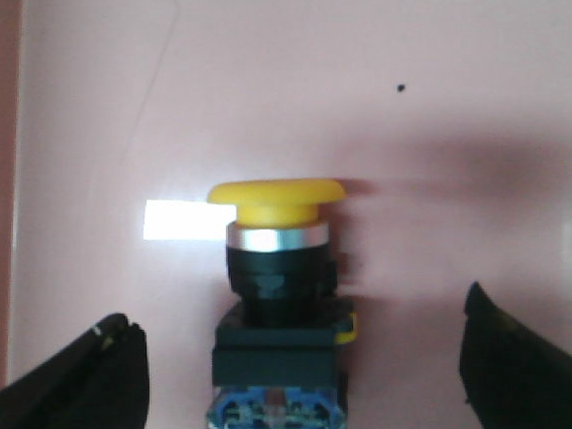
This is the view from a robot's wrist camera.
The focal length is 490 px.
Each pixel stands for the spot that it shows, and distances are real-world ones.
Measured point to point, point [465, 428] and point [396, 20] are 13.2cm apart.
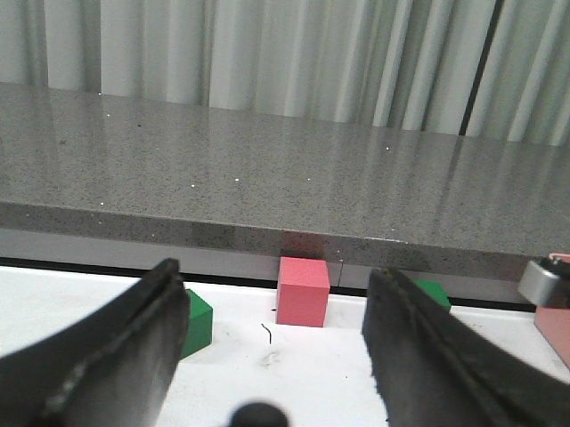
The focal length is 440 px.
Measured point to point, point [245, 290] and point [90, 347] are 53.7cm apart.
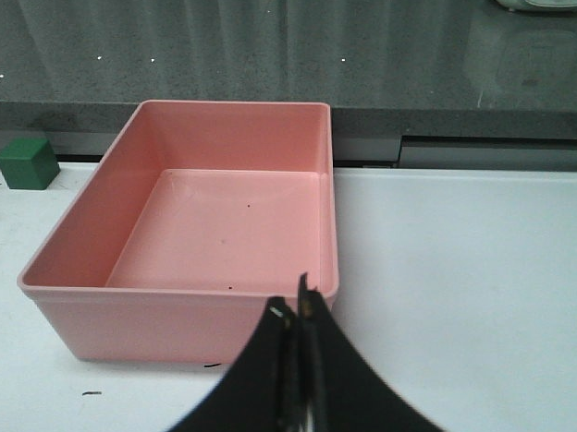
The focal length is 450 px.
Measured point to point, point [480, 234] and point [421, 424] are 51.1cm apart.
